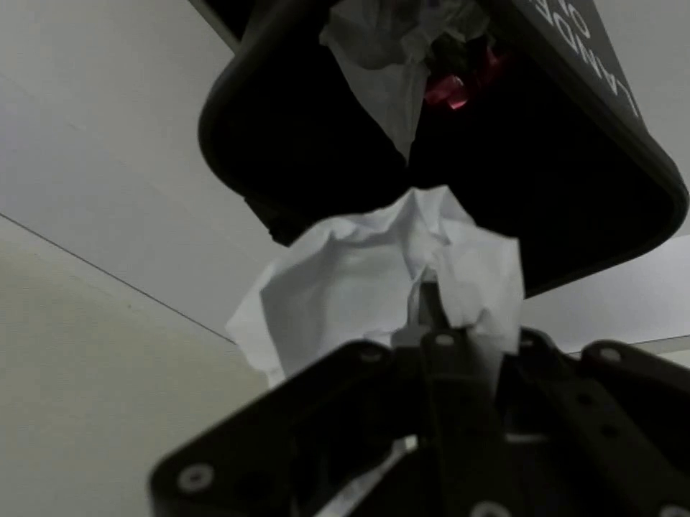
depth offset the spot at pixel 348,306 relative to the spot at pixel 276,457:
81 mm
depth at the spot at pixel 203,482:
84 mm
the spot at pixel 673,297 range from camera:
505 mm
the spot at pixel 495,485 distance from lens:
73 mm
more distant: the spot at pixel 197,407 or the spot at pixel 21,161:
the spot at pixel 197,407
